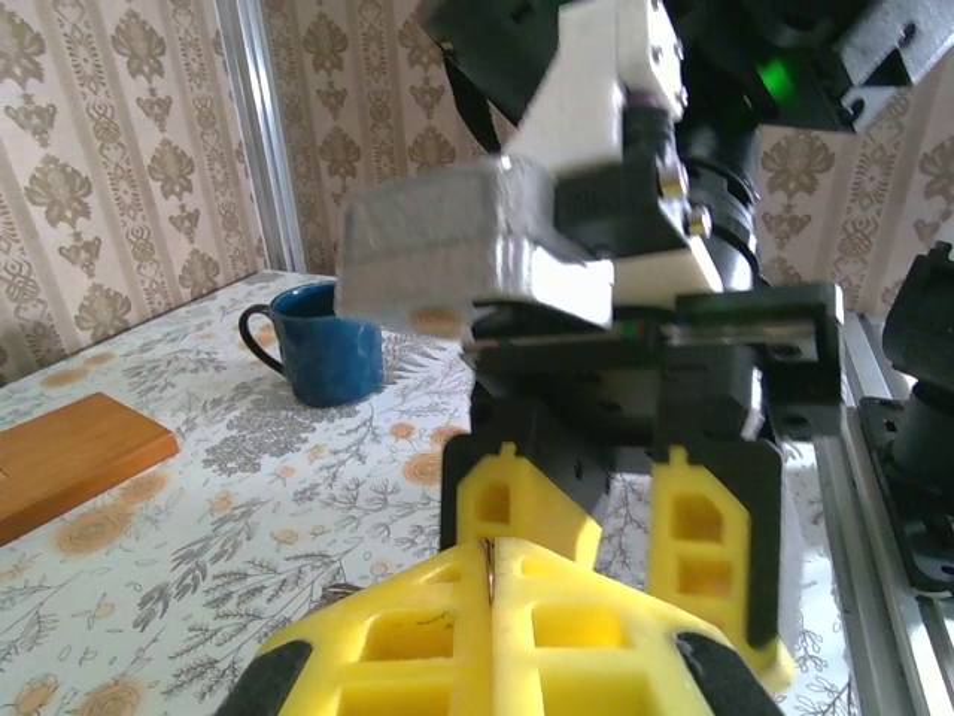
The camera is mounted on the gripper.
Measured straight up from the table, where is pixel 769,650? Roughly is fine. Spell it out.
sixteen centimetres
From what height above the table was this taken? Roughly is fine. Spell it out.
twenty-six centimetres
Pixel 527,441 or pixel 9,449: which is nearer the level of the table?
pixel 9,449
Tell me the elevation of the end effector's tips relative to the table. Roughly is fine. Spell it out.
eighteen centimetres
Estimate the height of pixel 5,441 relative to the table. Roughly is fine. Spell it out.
two centimetres
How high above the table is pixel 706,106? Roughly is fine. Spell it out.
twenty-four centimetres
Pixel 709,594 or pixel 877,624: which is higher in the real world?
pixel 709,594
